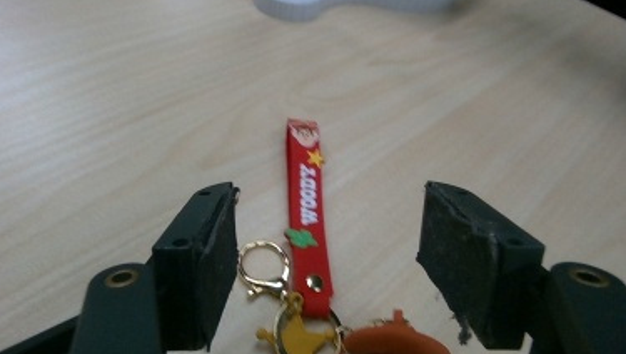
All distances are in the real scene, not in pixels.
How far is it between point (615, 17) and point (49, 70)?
57.0cm

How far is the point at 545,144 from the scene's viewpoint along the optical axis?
0.259 meters

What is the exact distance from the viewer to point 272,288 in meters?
0.152

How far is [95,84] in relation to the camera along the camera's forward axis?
21.2 cm

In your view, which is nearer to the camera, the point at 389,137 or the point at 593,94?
the point at 389,137

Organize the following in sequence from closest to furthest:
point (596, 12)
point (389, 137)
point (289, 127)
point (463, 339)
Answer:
point (463, 339) → point (289, 127) → point (389, 137) → point (596, 12)

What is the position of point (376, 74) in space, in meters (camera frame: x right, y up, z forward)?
(0.047, 0.077, 0.273)

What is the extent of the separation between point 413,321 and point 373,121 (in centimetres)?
12.8

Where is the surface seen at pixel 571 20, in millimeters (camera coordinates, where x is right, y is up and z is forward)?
(284, 172, 408)

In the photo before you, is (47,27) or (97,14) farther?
(97,14)

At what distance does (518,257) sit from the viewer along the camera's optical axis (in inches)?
2.73

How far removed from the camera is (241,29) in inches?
10.92

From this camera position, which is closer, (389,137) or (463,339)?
(463,339)

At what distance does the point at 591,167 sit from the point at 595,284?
0.236 m

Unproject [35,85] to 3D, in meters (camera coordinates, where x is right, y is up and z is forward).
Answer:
(-0.159, 0.052, 0.202)

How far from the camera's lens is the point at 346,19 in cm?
31.7

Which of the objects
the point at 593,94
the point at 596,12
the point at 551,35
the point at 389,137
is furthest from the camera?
the point at 596,12

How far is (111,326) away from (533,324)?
0.246ft

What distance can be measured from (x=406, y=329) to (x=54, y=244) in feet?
0.476

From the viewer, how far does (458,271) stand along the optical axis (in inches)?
3.31

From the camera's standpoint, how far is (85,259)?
5.78 inches

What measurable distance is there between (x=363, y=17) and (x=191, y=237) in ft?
1.004

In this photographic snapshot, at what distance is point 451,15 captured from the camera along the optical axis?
0.360m
